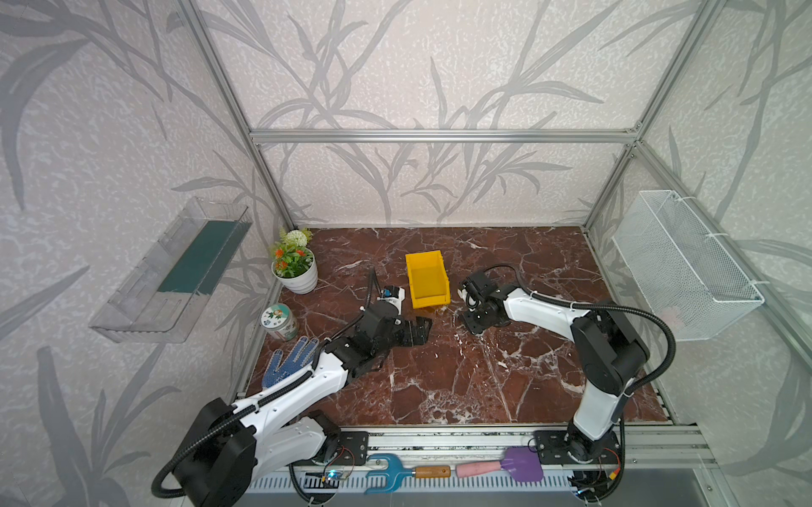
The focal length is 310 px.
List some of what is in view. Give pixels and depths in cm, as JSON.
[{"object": "purple trowel pink handle", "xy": [523, 464], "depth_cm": 72.8}, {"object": "white wire mesh basket", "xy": [706, 298], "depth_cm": 61.6}, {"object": "aluminium base rail", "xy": [400, 454], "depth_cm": 75.2}, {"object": "blue garden fork wooden handle", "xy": [395, 473], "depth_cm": 70.2}]
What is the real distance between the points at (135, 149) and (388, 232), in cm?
75.1
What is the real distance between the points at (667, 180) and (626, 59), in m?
0.34
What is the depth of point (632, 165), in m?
1.02
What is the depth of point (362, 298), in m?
1.03
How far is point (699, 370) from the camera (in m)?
0.78
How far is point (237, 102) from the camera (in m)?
0.88
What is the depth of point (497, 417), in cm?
80.0
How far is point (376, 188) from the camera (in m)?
1.15
